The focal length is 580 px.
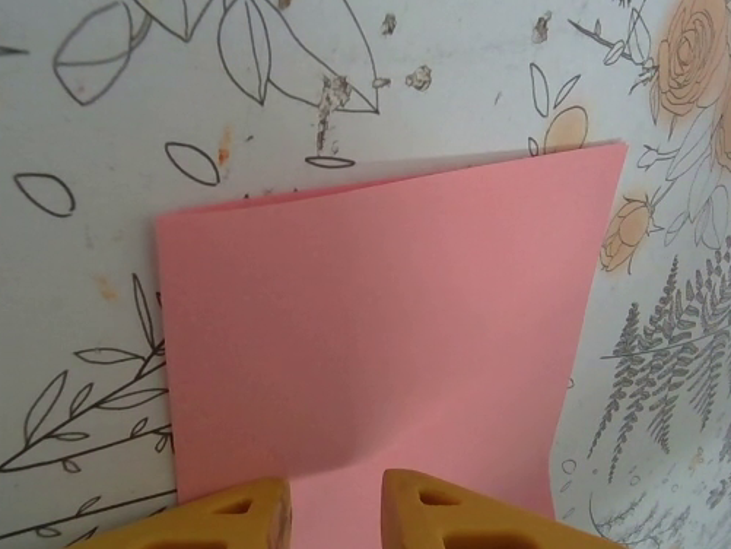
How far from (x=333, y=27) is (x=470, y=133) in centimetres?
3.1

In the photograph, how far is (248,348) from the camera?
0.08 metres

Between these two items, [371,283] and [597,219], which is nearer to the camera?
[371,283]

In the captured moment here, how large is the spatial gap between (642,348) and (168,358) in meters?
0.14

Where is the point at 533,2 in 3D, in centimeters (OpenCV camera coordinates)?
(2.5, -4.1, 8.9)

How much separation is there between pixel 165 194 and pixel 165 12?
0.02 metres

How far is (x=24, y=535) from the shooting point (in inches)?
2.56

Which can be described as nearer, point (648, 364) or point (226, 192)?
point (226, 192)

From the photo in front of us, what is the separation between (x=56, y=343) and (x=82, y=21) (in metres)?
0.03

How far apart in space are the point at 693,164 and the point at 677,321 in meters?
0.05

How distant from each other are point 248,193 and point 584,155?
71 mm

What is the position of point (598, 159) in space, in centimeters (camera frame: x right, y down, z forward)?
(4.5, -2.2, 11.6)

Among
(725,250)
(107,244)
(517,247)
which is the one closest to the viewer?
(107,244)

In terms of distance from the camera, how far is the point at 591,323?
140 millimetres

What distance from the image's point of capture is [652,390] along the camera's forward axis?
184 millimetres

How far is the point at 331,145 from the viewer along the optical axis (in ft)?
0.24

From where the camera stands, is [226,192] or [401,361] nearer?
[226,192]

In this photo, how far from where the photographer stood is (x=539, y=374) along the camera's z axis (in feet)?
0.43

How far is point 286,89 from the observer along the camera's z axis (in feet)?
0.22

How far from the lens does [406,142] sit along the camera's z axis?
0.08 m

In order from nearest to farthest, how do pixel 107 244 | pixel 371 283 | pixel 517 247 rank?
1. pixel 107 244
2. pixel 371 283
3. pixel 517 247

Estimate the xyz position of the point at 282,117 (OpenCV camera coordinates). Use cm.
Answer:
(-1.0, -1.9, 6.9)

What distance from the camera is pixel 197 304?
6.9 cm
